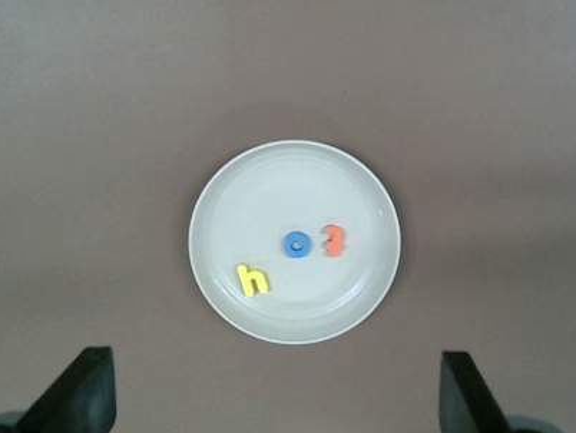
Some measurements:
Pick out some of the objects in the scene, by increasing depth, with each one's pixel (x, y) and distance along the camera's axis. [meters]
- white plate: [291, 241], 0.538 m
- orange number 3: [334, 244], 0.539 m
- blue letter o: [297, 244], 0.541 m

